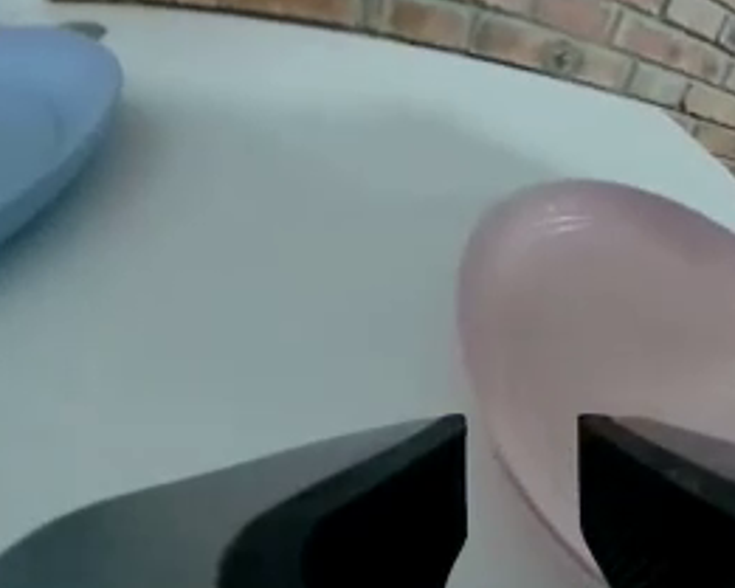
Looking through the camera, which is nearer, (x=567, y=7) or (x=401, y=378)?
(x=401, y=378)

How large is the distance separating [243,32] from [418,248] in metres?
0.308

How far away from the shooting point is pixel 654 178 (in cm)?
33.5

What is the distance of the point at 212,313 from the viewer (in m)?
0.197

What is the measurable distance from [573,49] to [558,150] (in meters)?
0.215

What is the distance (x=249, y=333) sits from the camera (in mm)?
194

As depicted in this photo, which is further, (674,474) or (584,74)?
(584,74)

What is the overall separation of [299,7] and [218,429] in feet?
1.351

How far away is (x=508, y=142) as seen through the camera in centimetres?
32.9

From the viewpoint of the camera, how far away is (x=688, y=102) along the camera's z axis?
0.483m

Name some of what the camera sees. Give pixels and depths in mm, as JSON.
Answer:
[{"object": "counter", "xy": [254, 322], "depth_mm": 198}]

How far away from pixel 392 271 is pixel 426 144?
12.9cm

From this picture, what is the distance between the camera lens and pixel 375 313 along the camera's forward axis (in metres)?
0.208

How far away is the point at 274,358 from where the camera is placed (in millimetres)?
189

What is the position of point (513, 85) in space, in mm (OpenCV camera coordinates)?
(152, -230, 412)

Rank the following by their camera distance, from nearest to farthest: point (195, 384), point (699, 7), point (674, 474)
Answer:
point (674, 474) < point (195, 384) < point (699, 7)

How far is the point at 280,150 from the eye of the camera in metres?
0.274

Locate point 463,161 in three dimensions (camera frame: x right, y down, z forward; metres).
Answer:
(0.068, -0.098, 0.299)
